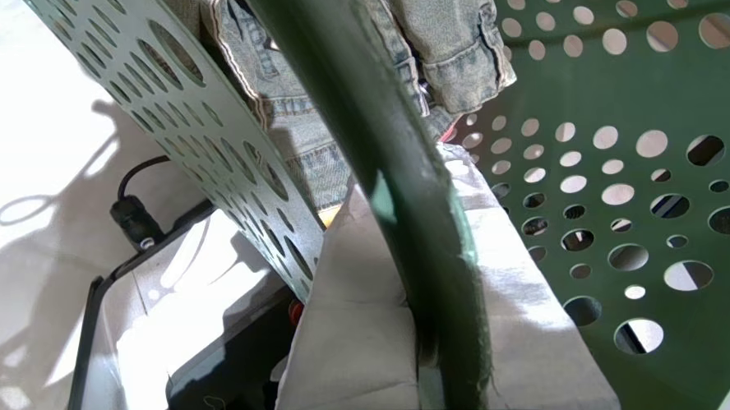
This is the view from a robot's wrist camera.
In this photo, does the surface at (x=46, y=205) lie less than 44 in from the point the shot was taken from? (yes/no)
yes
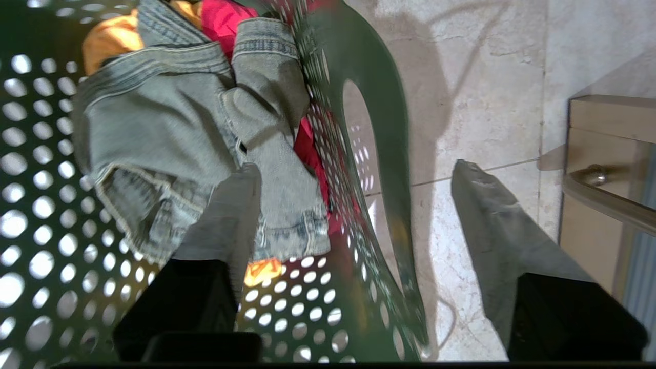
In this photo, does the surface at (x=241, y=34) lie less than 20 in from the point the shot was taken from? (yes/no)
yes
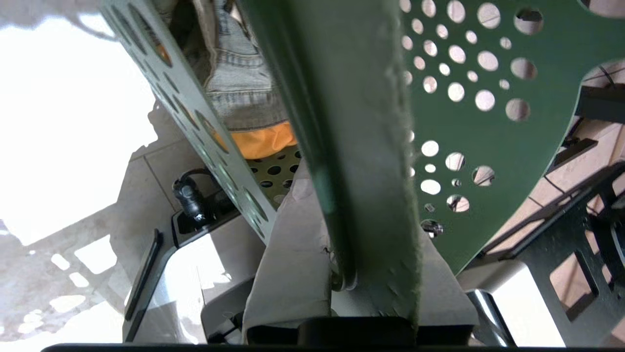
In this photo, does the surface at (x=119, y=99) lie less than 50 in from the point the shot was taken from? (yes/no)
yes
